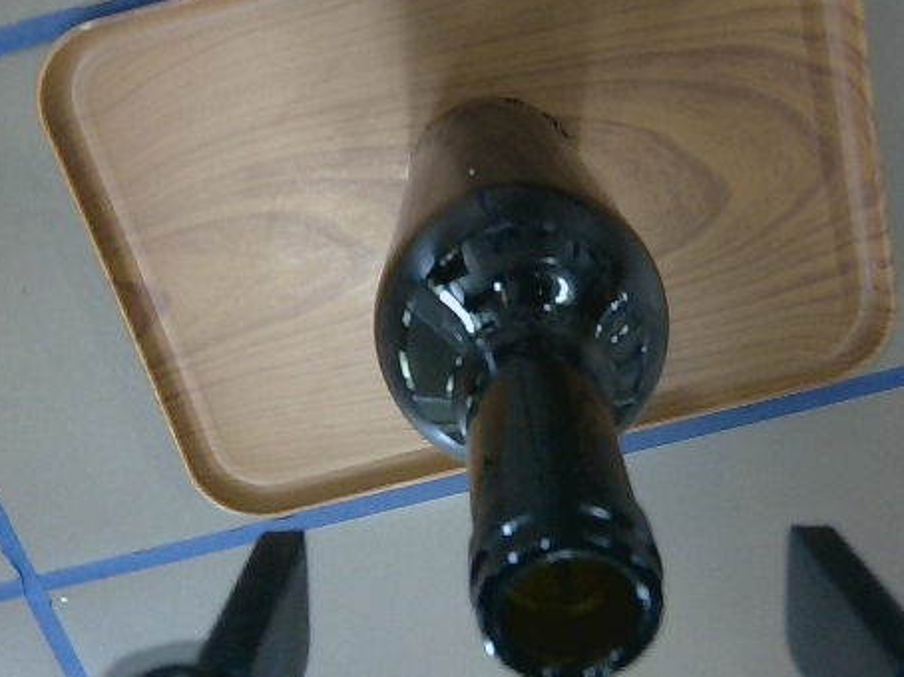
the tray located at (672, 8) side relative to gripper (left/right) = right
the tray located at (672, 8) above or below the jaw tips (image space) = above
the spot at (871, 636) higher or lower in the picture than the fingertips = lower
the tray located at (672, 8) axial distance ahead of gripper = 20.8 cm
